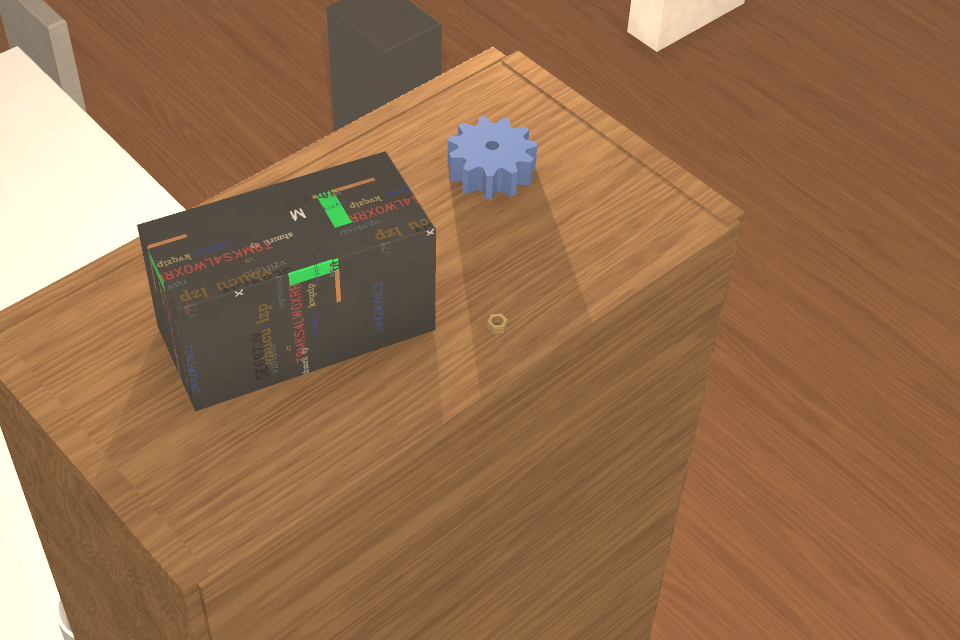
(1) Estimate the distance from the camera to the surface at column 676, row 474. [mm]
Solution: 1029
(2) Estimate the distance from the camera to the surface at column 175, row 206. [mm]
Solution: 1689
(3) Estimate the distance from the camera to the gear located at column 491, row 157. [mm]
Solution: 859
(4) Estimate the distance from the camera to the box located at column 291, row 278. [mm]
Solution: 715
(5) Estimate the distance from the camera to the nut located at column 497, row 319. [mm]
Solution: 797
(6) Estimate the distance from the camera to the surface at column 347, row 468. [mm]
Solution: 732
(7) Is the surface at column 503, row 247 more distant from the camera than 1700 millimetres? True or false?
Solution: false
(8) Which has more distance from the camera: the surface at column 411, row 68 or the surface at column 286, row 278?
Solution: surface at column 411, row 68
